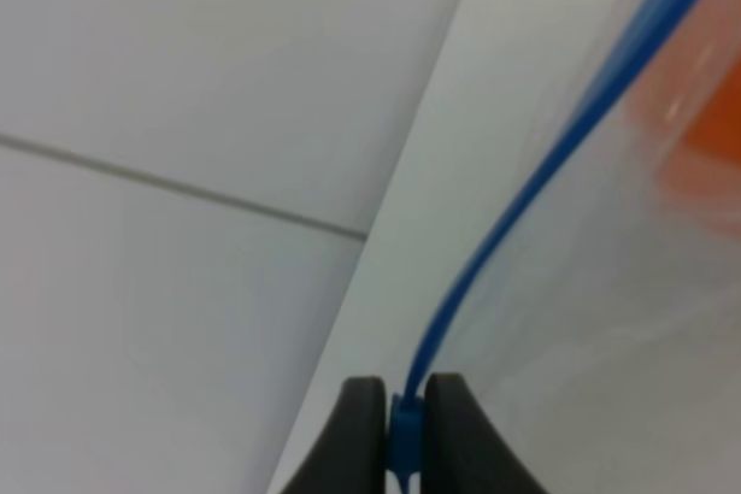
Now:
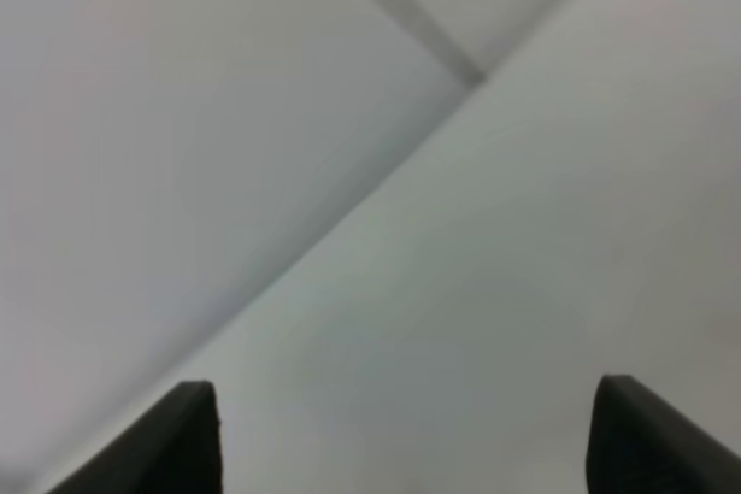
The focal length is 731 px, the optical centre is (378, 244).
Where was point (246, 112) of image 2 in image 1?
[202, 331]
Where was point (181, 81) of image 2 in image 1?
[135, 327]
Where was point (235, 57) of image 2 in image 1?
[175, 290]
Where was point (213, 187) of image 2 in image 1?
[196, 404]
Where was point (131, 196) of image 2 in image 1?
[126, 440]
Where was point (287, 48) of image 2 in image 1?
[218, 266]
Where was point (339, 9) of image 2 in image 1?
[252, 217]
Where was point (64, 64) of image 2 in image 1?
[30, 351]
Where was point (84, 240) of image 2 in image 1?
[97, 493]
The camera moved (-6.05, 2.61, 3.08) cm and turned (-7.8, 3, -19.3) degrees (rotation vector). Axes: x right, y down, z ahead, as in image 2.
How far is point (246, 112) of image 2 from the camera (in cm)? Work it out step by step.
In image 1: (202, 331)
Lens distortion: small
Without the rotation = (202, 331) rotated by (7.8, -3, 19.3) degrees = (159, 163)
Disparity in x = 159 - 246 = -87 px
Pixels from centre = 159 - 378 = -219 px
Depth = (focal length × move right - pixels from centre × move ahead) / disparity = (731 × (-6.05) - (-219) × 3.08) / (-87) = (-4422.55 - (-674.52)) / (-87) = -3748.03 / (-87) = 43.1 cm
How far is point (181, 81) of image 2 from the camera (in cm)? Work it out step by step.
In image 1: (135, 327)
Lens distortion: small
Without the rotation = (135, 327) rotated by (7.8, -3, 19.3) degrees = (95, 136)
Disparity in x = 95 - 181 = -86 px
Pixels from centre = 95 - 378 = -283 px
Depth = (focal length × move right - pixels from centre × move ahead) / disparity = (731 × (-6.05) - (-283) × 3.08) / (-86) = (-4422.55 - (-871.64)) / (-86) = -3550.91 / (-86) = 41.3 cm
